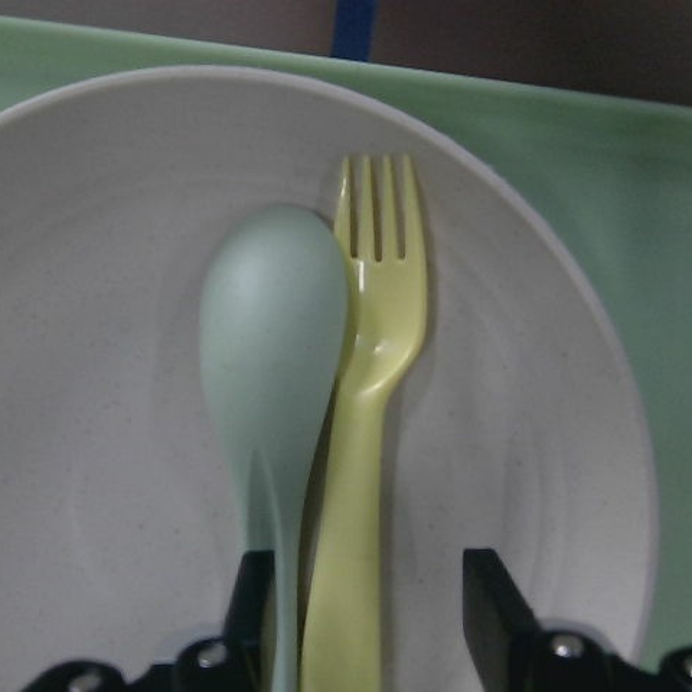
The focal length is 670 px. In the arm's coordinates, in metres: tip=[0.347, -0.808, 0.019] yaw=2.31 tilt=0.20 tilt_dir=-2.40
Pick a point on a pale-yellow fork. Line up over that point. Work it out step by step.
Pale-yellow fork: pixel (359, 431)
Going straight down, the gripper lands at: (366, 581)
Gap right in the picture ≈ -0.001 m
Gap up in the picture ≈ 0.037 m
Picture right, in the arm's axes = (cos(yaw), sin(yaw)) = (cos(2.31), sin(2.31)) = (-0.674, 0.739)
Picture up, in the arm's axes = (-sin(yaw), cos(yaw)) = (-0.739, -0.674)
Move = gap right × picture right + gap up × picture up = -0.001 × (-0.674, 0.739) + 0.037 × (-0.739, -0.674) = (-0.027, -0.026) m
New position = tip + move = (0.347, -0.808) + (-0.027, -0.026) = (0.320, -0.834) m
Length of the move = √((-0.027)² + (-0.026)²) = 0.037 m
Lined up to begin with (within 0.02 m)? 0.037 ≥ 0.02, so no
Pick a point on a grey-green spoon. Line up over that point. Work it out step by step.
Grey-green spoon: pixel (274, 333)
Going straight down, the gripper lands at: (366, 581)
Gap right in the picture ≈ -0.022 m
Gap up in the picture ≈ 0.062 m
Picture right, in the arm's axes = (cos(yaw), sin(yaw)) = (cos(2.31), sin(2.31)) = (-0.674, 0.739)
Picture up, in the arm's axes = (-sin(yaw), cos(yaw)) = (-0.739, -0.674)
Move = gap right × picture right + gap up × picture up = -0.022 × (-0.674, 0.739) + 0.062 × (-0.739, -0.674) = (-0.031, -0.058) m
New position = tip + move = (0.347, -0.808) + (-0.031, -0.058) = (0.316, -0.866) m
Length of the move = √((-0.031)² + (-0.058)²) = 0.066 m
Lined up to begin with (within 0.02 m)? 0.066 ≥ 0.02, so no
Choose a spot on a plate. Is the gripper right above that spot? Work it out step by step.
Plate: pixel (43, 431)
Going straight down, the gripper lands at: (366, 581)
Gap right in the picture ≈ -0.083 m
Gap up in the picture ≈ 0.039 m
Picture right, in the arm's axes = (cos(yaw), sin(yaw)) = (cos(2.31), sin(2.31)) = (-0.674, 0.739)
Picture up, in the arm's axes = (-sin(yaw), cos(yaw)) = (-0.739, -0.674)
Move = gap right × picture right + gap up × picture up = -0.083 × (-0.674, 0.739) + 0.039 × (-0.739, -0.674) = (0.027, -0.088) m
New position = tip + move = (0.347, -0.808) + (0.027, -0.088) = (0.374, -0.896) m
Length of the move = √(0.027² + (-0.088)²) = 0.092 m
Lined up (within 0.02 m)? 0.092 ≥ 0.02, so no
